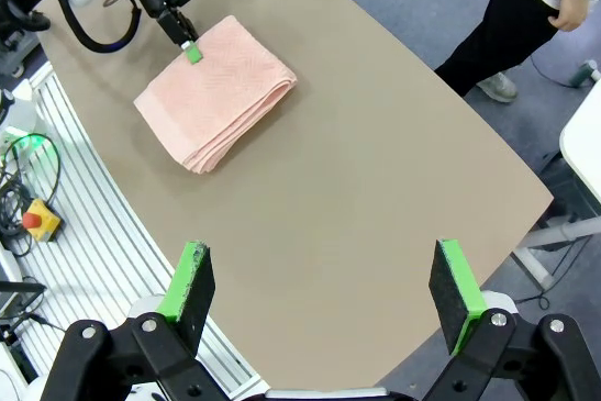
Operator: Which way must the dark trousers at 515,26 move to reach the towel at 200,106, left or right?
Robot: left
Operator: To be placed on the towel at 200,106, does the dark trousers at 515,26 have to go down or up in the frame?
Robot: down
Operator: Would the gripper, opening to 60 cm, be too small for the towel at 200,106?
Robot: nope
